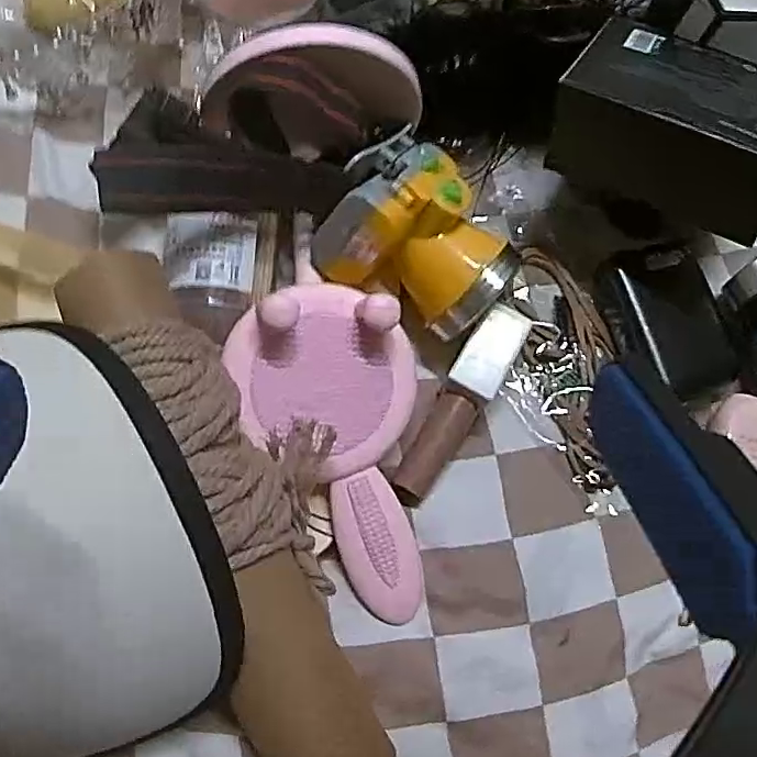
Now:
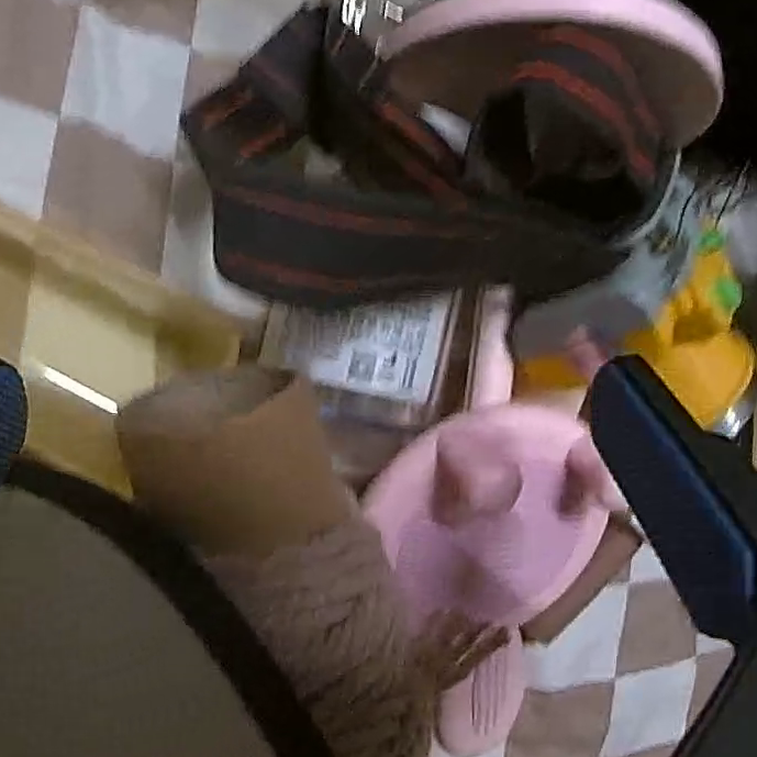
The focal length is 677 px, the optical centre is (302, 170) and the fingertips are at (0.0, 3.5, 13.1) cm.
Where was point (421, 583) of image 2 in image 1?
[270, 408]
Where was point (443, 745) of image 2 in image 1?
[357, 595]
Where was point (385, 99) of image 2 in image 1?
[197, 130]
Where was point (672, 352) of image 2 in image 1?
[424, 238]
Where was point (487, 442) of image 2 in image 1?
[286, 299]
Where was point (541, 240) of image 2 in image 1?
[296, 170]
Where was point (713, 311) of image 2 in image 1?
[438, 203]
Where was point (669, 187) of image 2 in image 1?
[390, 139]
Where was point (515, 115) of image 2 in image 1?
[265, 113]
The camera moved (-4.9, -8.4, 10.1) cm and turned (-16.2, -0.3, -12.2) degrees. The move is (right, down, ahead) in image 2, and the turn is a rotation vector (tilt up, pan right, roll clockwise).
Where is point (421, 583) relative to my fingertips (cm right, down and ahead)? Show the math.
Same point in image 1: (270, 408)
Lens distortion: too large to triangulate
Depth ≈ 14.0 cm
Right of the camera ≈ 2.9 cm
Down from the camera ≈ 10.0 cm
Offset = (right, down, depth) - fingertips = (2.9, 10.0, 14.0) - (0.0, 3.5, 13.1) = (2.9, 6.5, 0.9) cm
Between the fingers? no
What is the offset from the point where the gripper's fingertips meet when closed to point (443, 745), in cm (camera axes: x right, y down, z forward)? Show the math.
Same point in image 1: (357, 595)
Lens distortion: too large to triangulate
Depth ≈ 15.0 cm
Right of the camera ≈ 4.4 cm
Down from the camera ≈ 17.9 cm
Offset = (right, down, depth) - fingertips = (4.4, 17.9, 15.0) - (0.0, 3.5, 13.1) = (4.4, 14.4, 1.9) cm
Between the fingers? no
